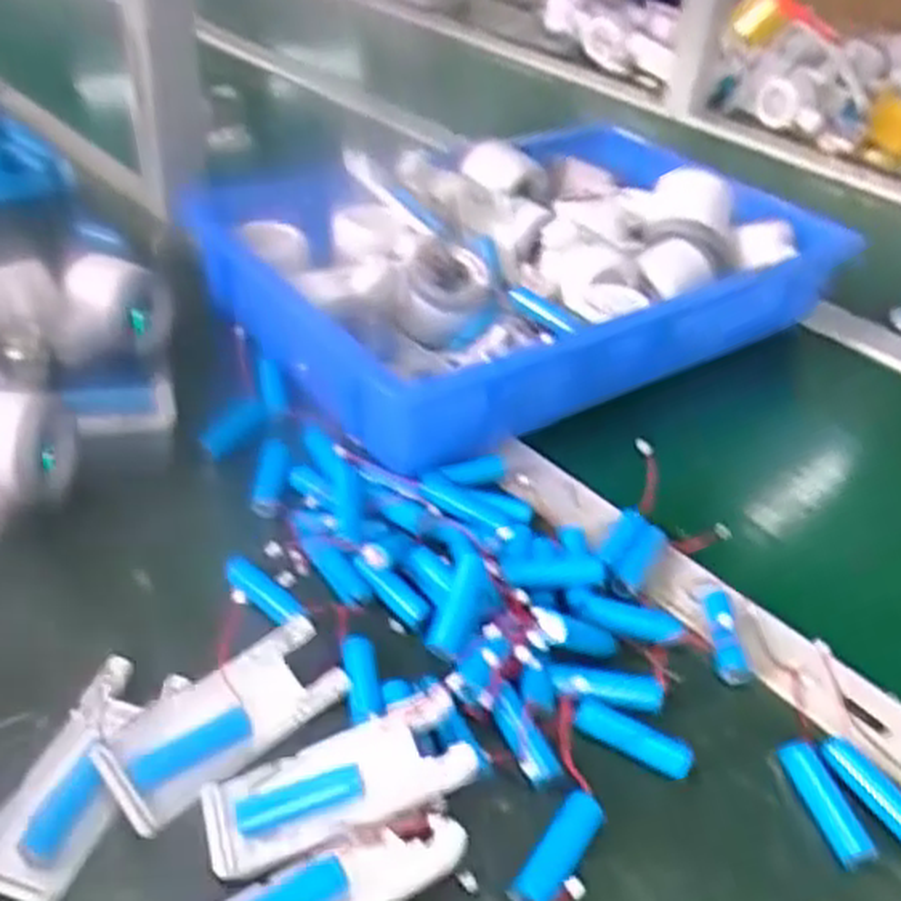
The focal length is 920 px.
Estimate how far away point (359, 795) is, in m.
0.357
